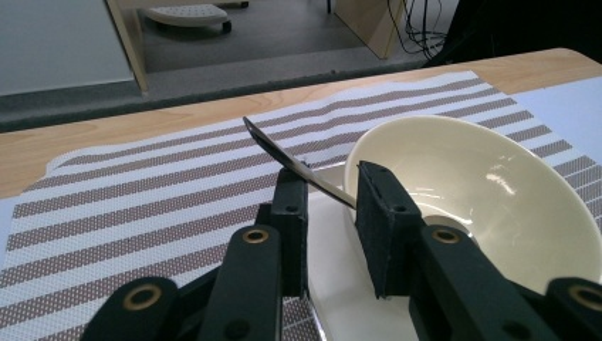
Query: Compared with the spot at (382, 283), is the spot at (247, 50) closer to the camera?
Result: no
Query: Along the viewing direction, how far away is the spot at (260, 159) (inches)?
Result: approximately 9.6 inches
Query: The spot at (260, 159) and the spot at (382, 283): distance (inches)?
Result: approximately 6.9 inches
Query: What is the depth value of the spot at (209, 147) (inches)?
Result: approximately 9.8 inches
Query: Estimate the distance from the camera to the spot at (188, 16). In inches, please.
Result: approximately 57.1 inches
